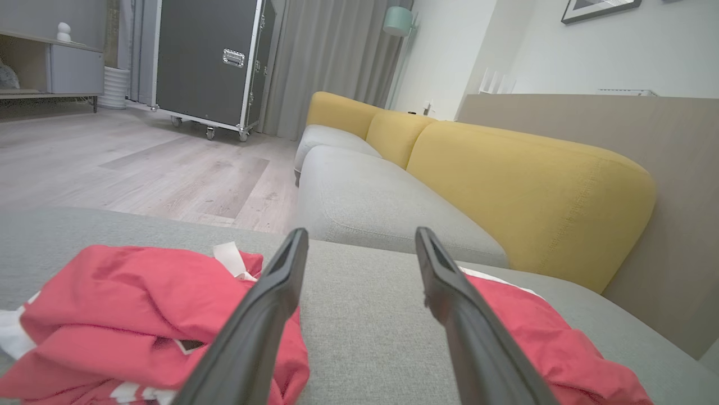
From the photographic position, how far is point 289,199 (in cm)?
157.4

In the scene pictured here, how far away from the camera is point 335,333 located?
26.1 centimetres

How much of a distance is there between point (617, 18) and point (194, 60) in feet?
8.660

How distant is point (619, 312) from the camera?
0.530 m

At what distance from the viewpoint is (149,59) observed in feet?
8.907

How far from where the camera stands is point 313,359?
9.03 inches

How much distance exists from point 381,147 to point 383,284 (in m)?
1.951

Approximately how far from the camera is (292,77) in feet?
10.488

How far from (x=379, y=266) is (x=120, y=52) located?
11.548 ft

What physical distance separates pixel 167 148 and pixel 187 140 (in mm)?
321

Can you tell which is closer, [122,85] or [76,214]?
[76,214]

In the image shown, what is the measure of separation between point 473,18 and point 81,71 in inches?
110.52

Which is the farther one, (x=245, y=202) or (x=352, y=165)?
(x=245, y=202)

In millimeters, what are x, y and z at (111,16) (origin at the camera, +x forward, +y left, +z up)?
(2168, 2103, 1685)

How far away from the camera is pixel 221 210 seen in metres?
1.226

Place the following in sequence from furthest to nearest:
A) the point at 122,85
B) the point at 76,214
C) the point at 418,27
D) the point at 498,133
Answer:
the point at 418,27 → the point at 122,85 → the point at 498,133 → the point at 76,214

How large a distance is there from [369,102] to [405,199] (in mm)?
2968

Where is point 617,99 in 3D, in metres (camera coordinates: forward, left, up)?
(0.907, -0.890, 0.401)

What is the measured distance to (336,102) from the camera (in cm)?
264.8

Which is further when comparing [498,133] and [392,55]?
[392,55]

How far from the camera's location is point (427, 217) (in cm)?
77.3

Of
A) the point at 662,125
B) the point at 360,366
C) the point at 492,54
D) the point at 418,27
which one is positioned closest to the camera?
the point at 360,366

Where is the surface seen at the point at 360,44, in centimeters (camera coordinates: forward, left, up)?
(320.8, -0.5, 202.7)
